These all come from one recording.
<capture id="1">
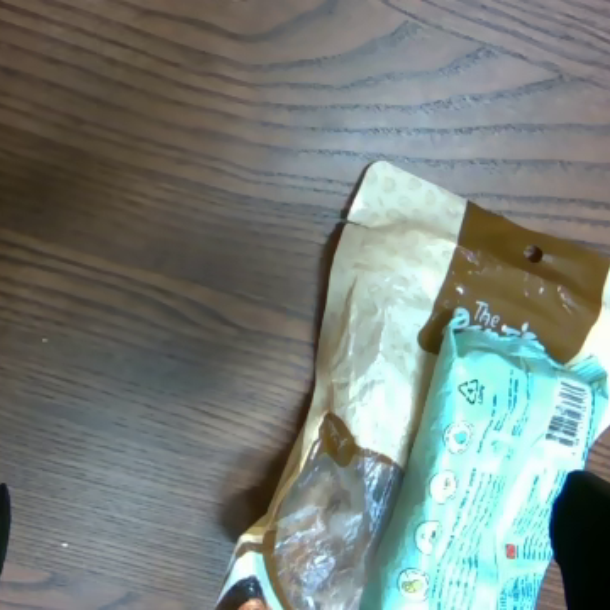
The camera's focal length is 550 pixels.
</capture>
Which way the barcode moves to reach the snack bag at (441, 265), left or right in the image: left.
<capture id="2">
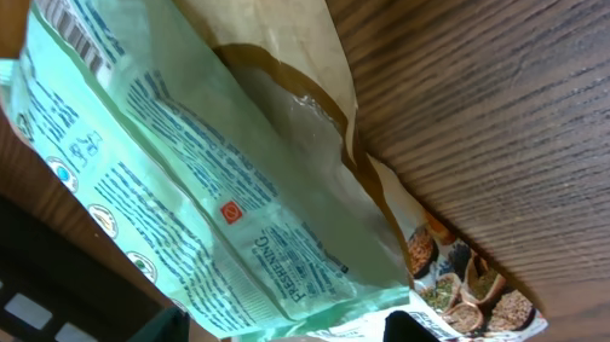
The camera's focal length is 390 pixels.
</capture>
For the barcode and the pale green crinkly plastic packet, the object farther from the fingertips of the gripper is the barcode.
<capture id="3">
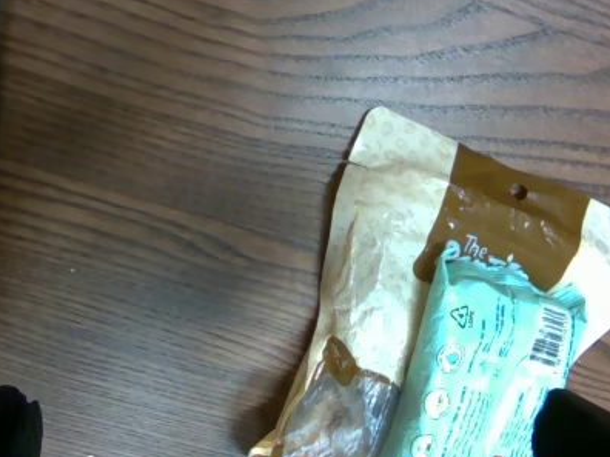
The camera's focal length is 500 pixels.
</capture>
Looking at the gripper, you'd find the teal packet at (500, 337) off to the right in this shot.
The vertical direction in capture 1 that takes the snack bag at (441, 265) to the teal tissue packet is down.
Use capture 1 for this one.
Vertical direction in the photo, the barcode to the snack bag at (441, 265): up.
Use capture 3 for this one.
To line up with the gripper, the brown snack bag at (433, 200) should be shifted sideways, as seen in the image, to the left.
